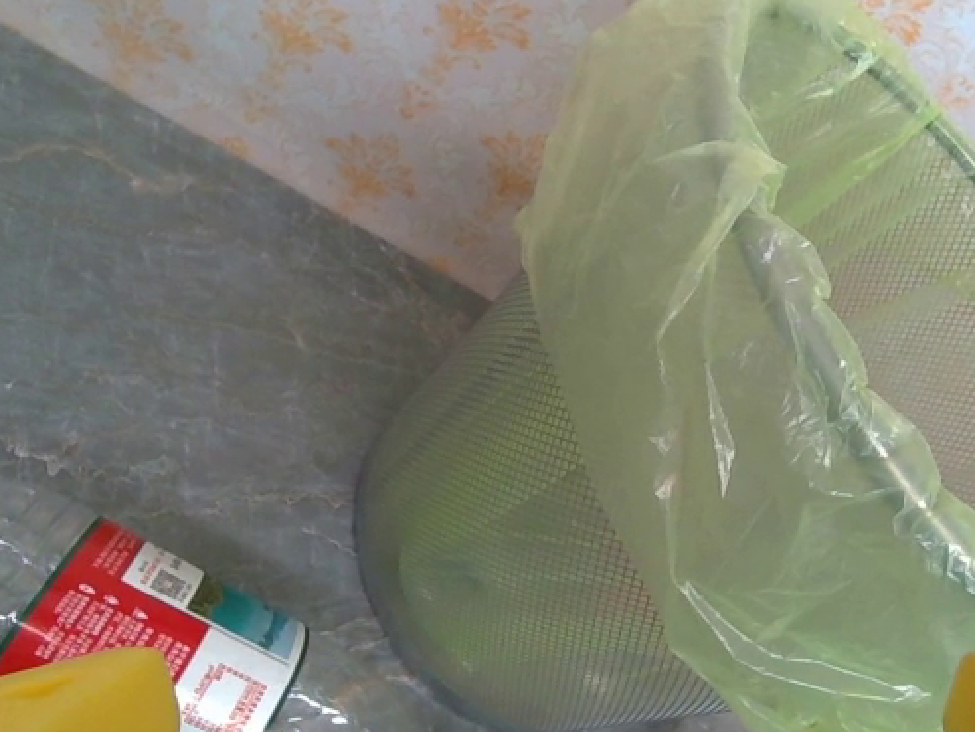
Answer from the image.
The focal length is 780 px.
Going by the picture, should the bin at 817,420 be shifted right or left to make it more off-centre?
right

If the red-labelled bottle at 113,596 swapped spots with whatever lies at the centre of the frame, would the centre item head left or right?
left

